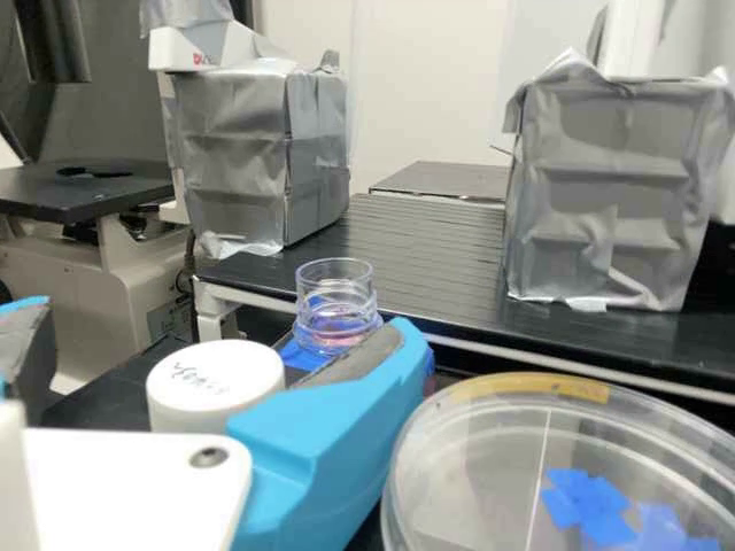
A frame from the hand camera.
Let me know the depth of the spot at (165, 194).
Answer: ~40.2 cm
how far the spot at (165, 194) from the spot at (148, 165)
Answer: ~10.5 cm
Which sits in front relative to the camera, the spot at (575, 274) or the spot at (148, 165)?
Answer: The spot at (575, 274)
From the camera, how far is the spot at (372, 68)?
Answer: ~103.8 cm
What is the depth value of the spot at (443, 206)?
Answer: ~45.1 cm
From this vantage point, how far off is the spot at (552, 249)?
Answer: ~25.7 cm
